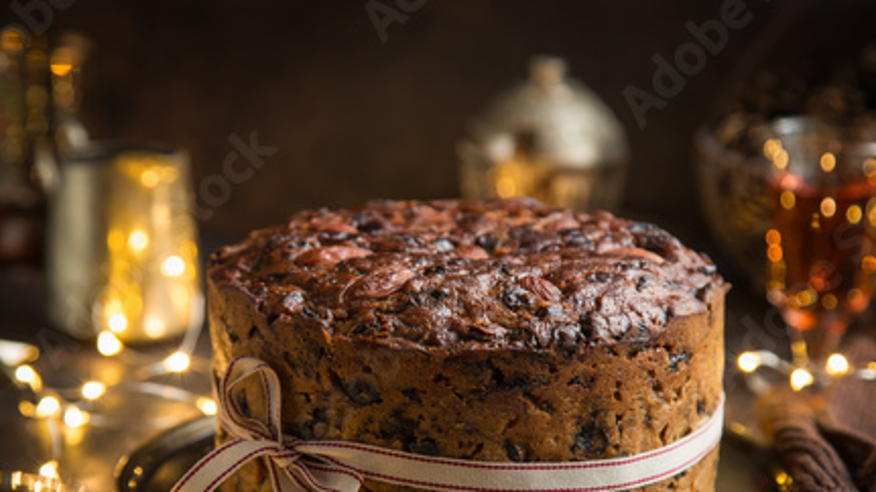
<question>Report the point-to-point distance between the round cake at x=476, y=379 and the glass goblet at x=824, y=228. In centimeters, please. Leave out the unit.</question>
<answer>29.0</answer>
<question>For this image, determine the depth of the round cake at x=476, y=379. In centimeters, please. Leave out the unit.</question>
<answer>76.1</answer>
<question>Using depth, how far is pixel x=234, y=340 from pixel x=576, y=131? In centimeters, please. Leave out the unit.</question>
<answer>45.9</answer>
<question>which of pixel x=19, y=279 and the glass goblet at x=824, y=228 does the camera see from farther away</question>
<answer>pixel x=19, y=279</answer>
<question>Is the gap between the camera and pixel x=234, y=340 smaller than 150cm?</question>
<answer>Yes</answer>
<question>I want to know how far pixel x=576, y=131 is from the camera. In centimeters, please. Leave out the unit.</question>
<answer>121.8</answer>
